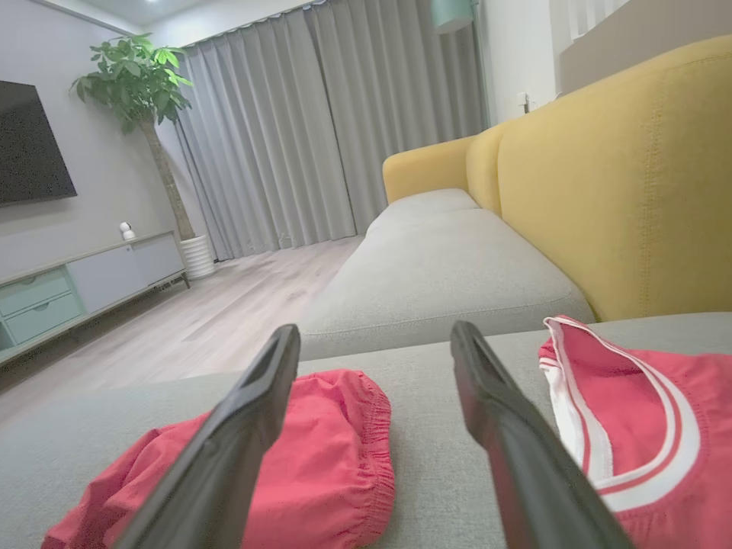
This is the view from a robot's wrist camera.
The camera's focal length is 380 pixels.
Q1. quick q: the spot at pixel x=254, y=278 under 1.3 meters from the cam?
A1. No.

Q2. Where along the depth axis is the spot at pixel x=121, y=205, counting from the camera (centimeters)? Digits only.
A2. 309.6

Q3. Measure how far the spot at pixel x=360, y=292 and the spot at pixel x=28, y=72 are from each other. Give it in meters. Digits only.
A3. 3.122

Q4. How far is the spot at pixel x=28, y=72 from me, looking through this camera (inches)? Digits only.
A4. 98.7

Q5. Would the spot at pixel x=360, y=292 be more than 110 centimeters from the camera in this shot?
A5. No.

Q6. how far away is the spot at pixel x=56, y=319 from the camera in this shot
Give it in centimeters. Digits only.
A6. 204.8

